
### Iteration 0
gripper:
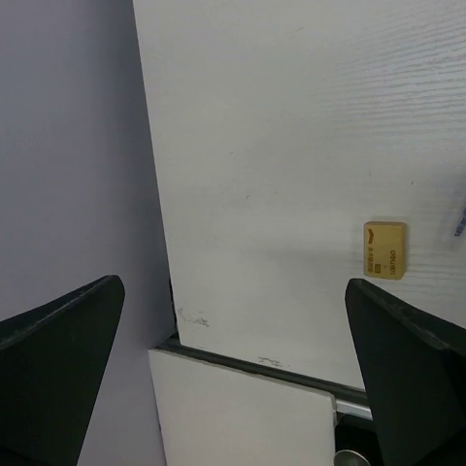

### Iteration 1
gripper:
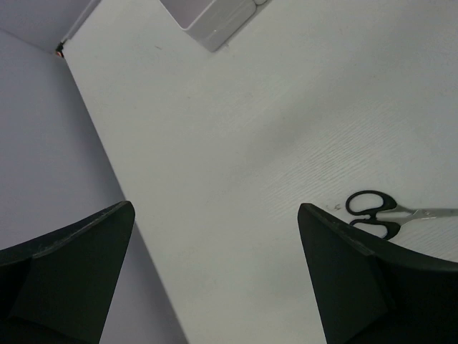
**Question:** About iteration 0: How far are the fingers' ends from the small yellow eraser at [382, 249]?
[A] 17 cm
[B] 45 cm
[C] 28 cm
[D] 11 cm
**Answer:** [D] 11 cm

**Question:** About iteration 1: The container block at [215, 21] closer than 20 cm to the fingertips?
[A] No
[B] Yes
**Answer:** [A] No

